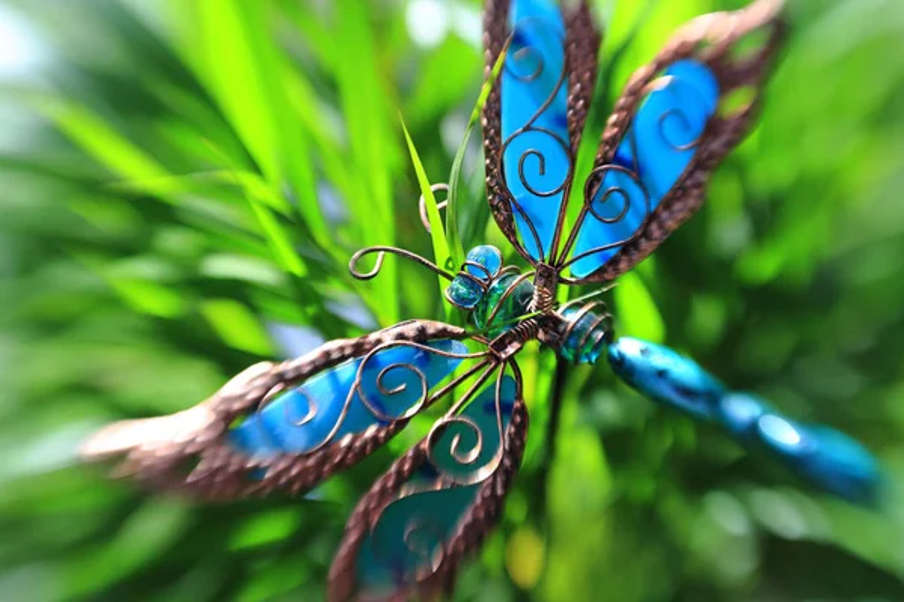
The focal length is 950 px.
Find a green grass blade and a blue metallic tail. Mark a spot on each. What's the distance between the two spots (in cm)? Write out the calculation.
Green grass blade: at (458, 163), depth ≈ 18.3 cm
Blue metallic tail: at (751, 419), depth ≈ 19.4 cm
Difference in the image plane ≈ 7.9 cm
Depth difference = 19.4 - 18.3 = 1.1 cm
Distance = √(difference in the image plane² + depth difference²) = √(7.9² + 1.1²) = 8.0 cm
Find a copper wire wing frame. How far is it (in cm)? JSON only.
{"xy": [249, 393], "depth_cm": 17.2}
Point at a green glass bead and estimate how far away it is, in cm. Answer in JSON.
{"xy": [505, 304], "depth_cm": 18.8}
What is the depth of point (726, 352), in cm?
25.3
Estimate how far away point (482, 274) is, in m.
0.19
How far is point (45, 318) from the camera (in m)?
0.23
